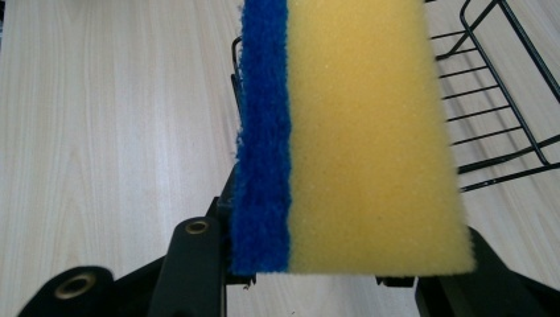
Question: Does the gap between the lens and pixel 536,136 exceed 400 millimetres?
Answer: no

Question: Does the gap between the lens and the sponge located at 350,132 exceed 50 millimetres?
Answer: yes

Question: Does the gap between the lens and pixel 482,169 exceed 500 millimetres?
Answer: no

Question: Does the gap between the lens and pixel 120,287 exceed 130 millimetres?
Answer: no

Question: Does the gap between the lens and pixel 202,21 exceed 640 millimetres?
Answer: no

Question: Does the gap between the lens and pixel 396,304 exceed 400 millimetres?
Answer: no

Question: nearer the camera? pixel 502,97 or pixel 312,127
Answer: pixel 312,127

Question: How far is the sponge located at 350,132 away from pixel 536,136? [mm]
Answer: 272

